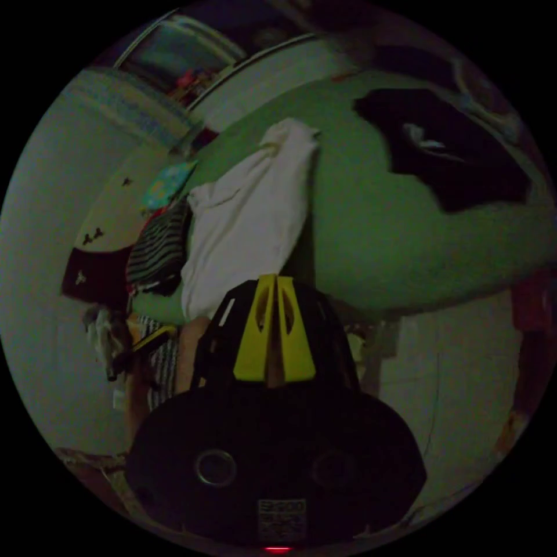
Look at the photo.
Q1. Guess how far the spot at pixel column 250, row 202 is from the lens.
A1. 445 mm

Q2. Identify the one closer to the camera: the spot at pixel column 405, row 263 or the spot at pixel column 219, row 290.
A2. the spot at pixel column 405, row 263

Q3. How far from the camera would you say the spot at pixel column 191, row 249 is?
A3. 588 mm

